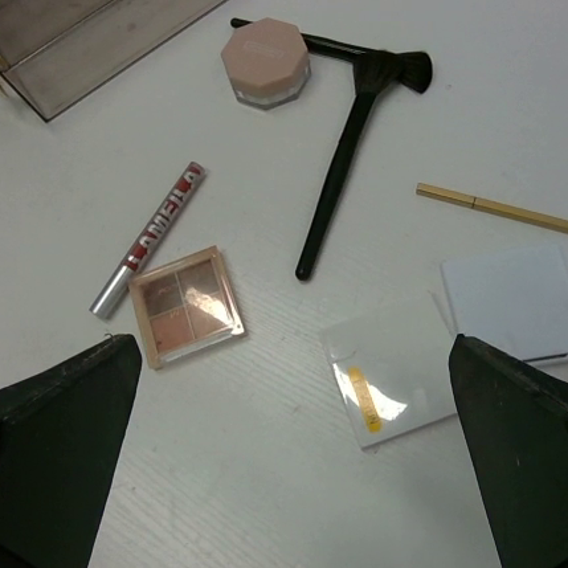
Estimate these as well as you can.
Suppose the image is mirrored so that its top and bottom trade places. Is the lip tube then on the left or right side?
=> left
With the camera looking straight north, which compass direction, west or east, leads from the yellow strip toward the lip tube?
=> west
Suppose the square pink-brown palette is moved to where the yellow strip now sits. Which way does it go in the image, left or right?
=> right
